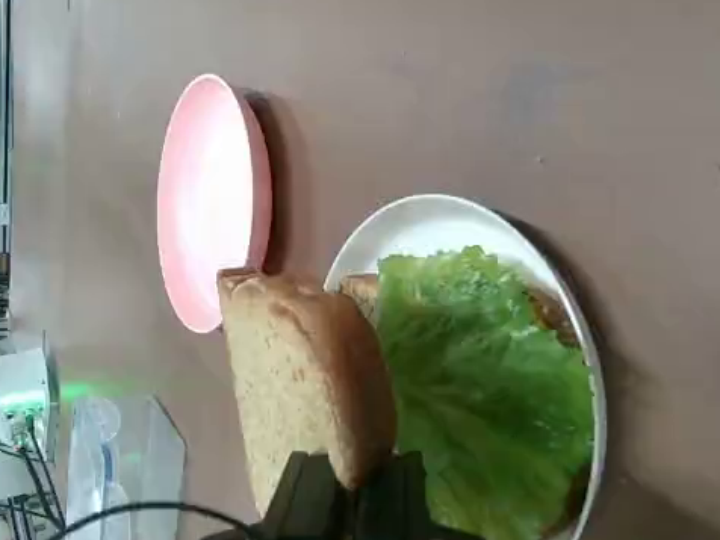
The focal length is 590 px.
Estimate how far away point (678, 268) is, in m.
0.20
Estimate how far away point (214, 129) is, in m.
0.47
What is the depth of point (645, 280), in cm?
20.4
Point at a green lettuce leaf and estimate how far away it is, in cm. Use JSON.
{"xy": [495, 403], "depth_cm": 20.9}
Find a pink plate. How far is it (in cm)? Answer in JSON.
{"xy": [215, 173], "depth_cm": 48.1}
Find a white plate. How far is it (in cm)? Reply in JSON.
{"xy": [421, 224], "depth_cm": 27.8}
